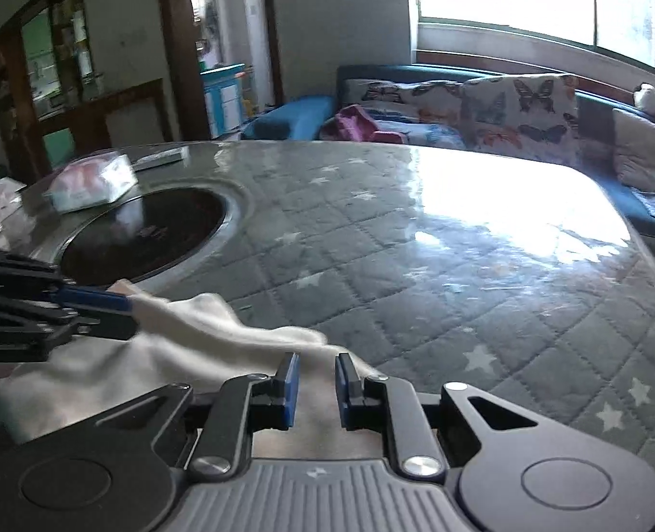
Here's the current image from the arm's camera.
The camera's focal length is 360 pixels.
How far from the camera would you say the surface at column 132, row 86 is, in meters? About 2.01 m
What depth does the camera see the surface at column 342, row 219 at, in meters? About 0.37 m
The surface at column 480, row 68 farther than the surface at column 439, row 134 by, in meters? About 0.36 m
